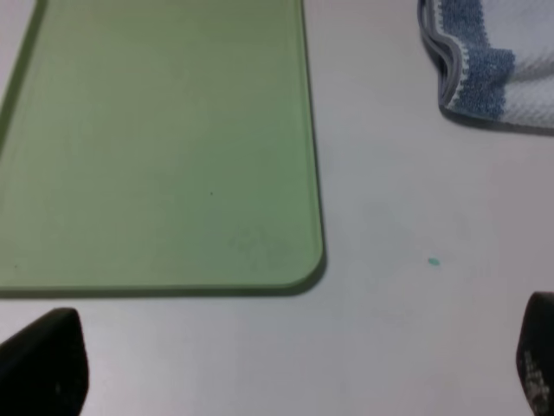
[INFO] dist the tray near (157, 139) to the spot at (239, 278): 0.148m.
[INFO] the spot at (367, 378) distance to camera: 0.351m.
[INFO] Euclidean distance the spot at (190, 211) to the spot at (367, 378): 0.180m.
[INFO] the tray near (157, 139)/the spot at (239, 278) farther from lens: The tray near (157, 139).
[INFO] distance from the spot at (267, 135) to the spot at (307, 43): 0.129m.
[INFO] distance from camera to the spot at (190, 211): 0.414m.
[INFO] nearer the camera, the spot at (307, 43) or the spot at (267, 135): The spot at (267, 135).
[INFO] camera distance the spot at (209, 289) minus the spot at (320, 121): -0.095m.
